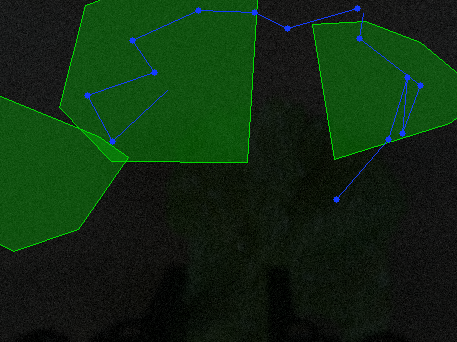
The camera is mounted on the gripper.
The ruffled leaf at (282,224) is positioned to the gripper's right.
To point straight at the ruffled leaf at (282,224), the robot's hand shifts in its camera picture up.
